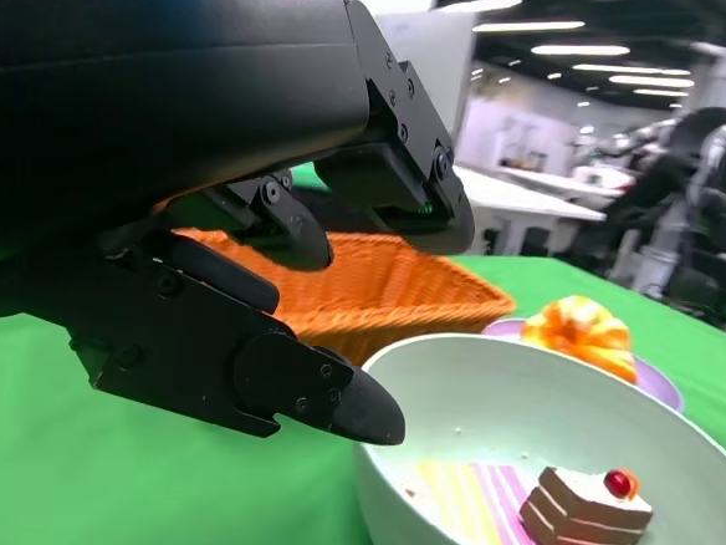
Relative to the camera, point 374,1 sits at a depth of 84.0 inches.
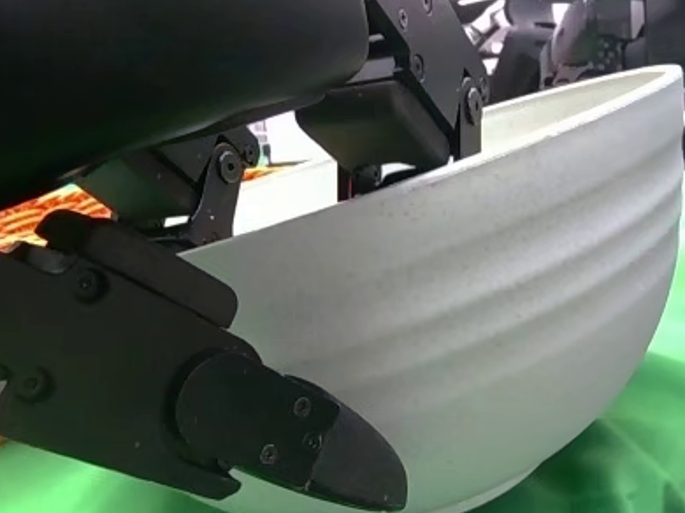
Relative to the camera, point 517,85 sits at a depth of 82.1 inches.
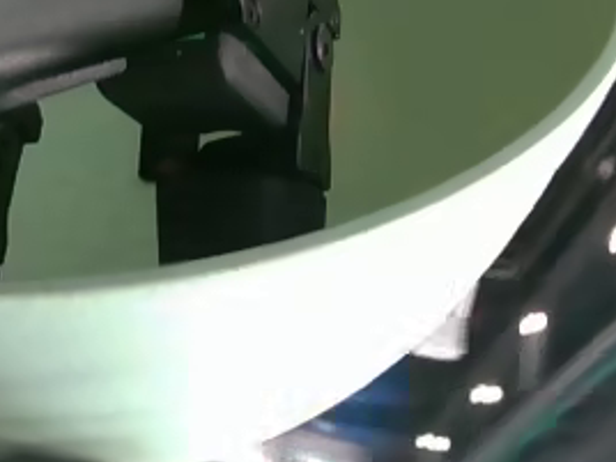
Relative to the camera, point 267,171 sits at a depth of 4.9 inches.
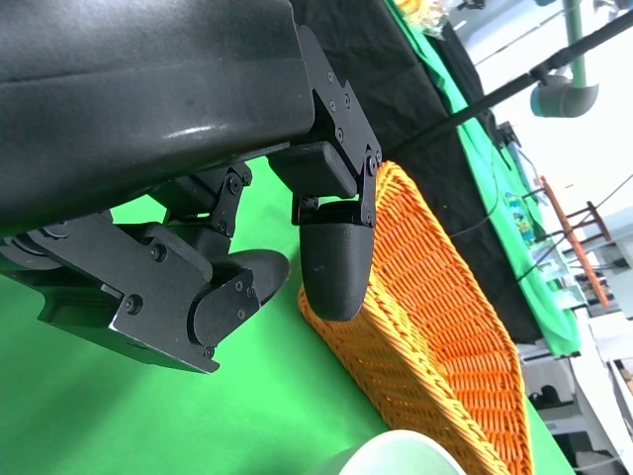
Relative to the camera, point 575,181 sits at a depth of 71.2 inches.
